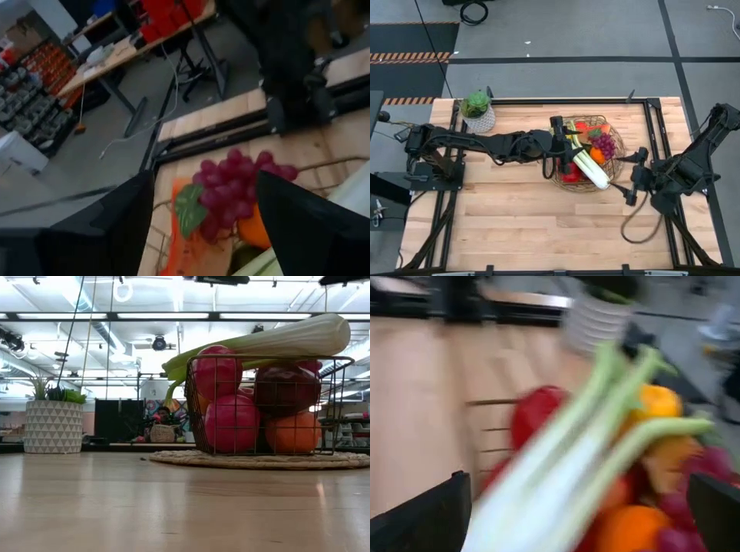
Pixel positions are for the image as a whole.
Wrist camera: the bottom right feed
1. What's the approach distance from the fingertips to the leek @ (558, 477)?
about 7.7 cm
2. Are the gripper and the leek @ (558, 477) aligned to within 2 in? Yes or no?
yes
